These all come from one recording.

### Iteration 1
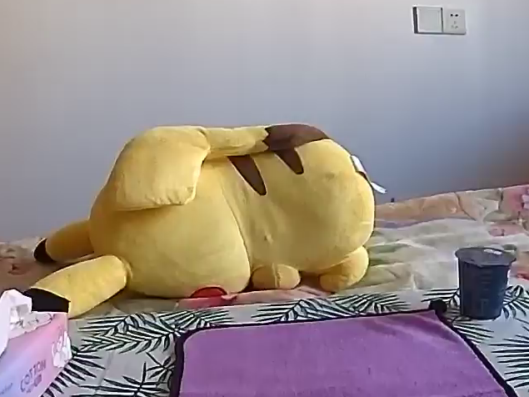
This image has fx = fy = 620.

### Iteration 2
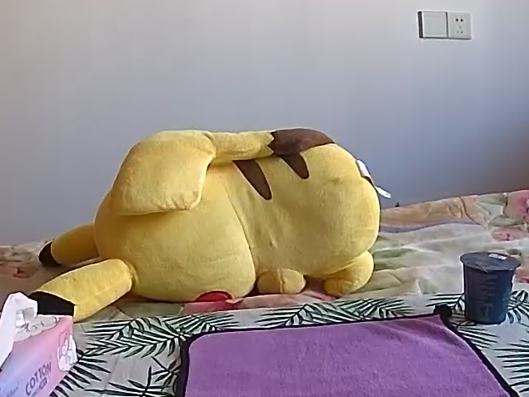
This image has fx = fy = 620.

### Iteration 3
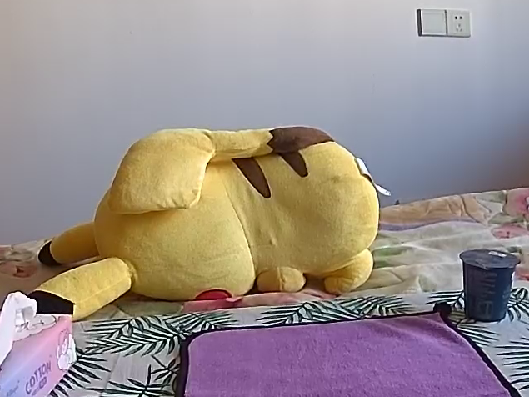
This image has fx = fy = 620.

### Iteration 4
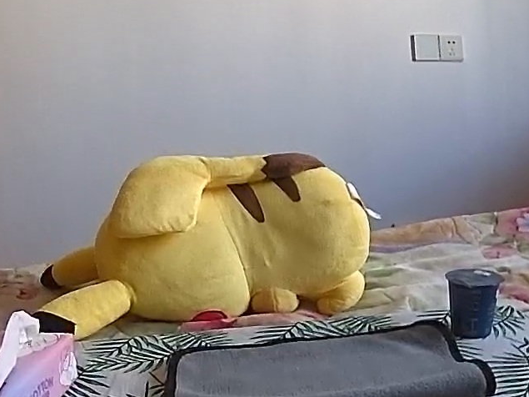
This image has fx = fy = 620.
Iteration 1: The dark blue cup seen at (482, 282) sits 641 millimetres from the camera.
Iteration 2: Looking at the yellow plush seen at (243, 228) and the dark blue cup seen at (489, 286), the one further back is the yellow plush.
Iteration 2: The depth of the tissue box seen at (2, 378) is 458 millimetres.
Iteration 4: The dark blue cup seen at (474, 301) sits 667 millimetres from the camera.
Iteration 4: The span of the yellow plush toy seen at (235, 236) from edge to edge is 214 millimetres.
